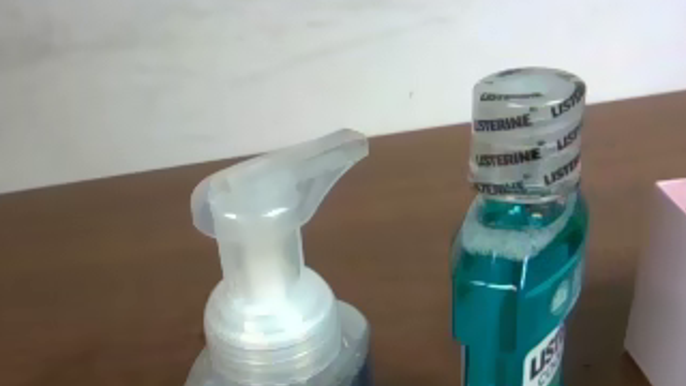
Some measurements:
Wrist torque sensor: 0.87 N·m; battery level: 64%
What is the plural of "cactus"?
Cacti or cactuses
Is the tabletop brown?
Yes, the tabletop is brown.
camera to the teal mouthwash bottle at (519, 333) distance pls
(Unit: mm) Just the number.
218
Which lies at a shorter distance from the camera: the spot at (624, 67) or the spot at (116, 256)?
spot at (116, 256)
Compute the depth of the spot at (31, 9) in camera coordinates. (Unit: mm) Just the number.
544
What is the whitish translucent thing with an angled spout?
It is the pump top of a dispenser bottle.
Would you say the spot at (236, 159) lies more than 1000 mm from where the camera is?
no
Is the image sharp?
No, it looks somewhat soft and low in resolution.
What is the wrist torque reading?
0.87 N·m
